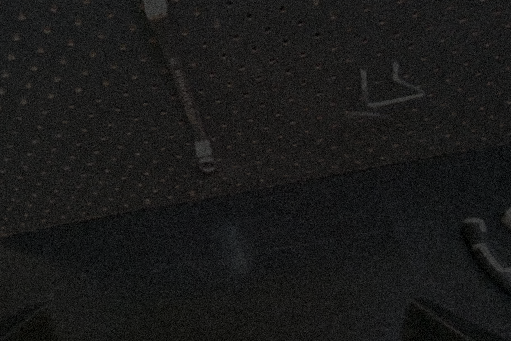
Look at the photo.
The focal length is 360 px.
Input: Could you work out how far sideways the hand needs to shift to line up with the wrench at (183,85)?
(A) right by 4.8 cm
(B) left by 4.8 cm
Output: B
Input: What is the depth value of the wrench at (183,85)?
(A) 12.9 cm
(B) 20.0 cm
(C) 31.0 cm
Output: C
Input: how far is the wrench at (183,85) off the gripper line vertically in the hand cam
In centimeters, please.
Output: Up by 1.7 cm
